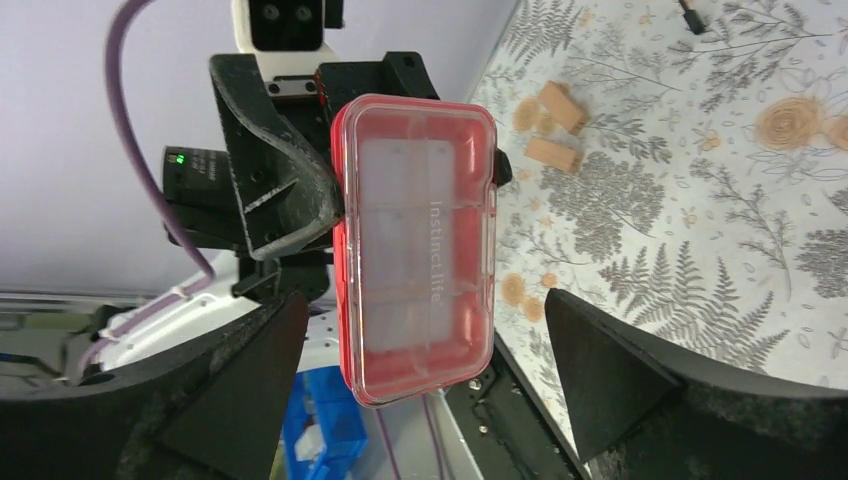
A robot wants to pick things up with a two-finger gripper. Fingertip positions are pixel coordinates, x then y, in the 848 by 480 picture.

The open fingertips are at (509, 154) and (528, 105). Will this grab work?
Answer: No

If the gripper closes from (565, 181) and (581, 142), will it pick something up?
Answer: Yes

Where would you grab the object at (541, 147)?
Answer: [[547, 173], [562, 136]]

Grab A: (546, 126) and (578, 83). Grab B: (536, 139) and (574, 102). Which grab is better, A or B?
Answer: A

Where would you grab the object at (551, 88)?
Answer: [[552, 125], [578, 91]]

